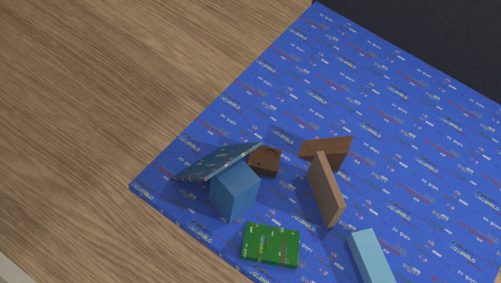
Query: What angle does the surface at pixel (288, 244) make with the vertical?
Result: 76 deg
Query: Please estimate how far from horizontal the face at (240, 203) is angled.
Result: 90 deg
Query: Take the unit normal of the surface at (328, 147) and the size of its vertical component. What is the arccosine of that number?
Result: 42 deg
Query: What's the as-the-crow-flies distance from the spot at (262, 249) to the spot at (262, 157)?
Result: 9 inches
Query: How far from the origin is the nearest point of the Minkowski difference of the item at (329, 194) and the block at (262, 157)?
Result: 3 inches
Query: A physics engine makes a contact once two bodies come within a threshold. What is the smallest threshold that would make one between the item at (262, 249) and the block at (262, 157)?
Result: 5 inches
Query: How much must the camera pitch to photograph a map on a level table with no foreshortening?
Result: 34 deg
